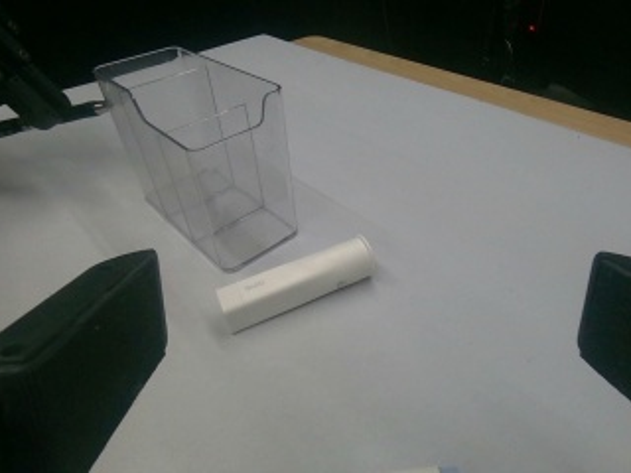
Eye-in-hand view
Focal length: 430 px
Question: Please determine how far apart the point at (503, 357) and the point at (527, 144) are. (in inches) Leave out the unit.
Answer: 9.2

Question: hey which is further back, the point at (182, 265) or the point at (503, 357)
Answer: point at (182, 265)

Question: depth from camera for the point at (135, 225)
(in inches) Leave out the unit.
Answer: 12.4

Question: Which one is more in the foreground, the point at (383, 129) or the point at (523, 178)?
Answer: point at (523, 178)

Question: Need depth of the point at (109, 397) from the camera. (in inches) Leave out the unit.
Answer: 2.7

Question: Depth to the point at (527, 144), please. (in inches) Leave out the unit.
Answer: 14.6

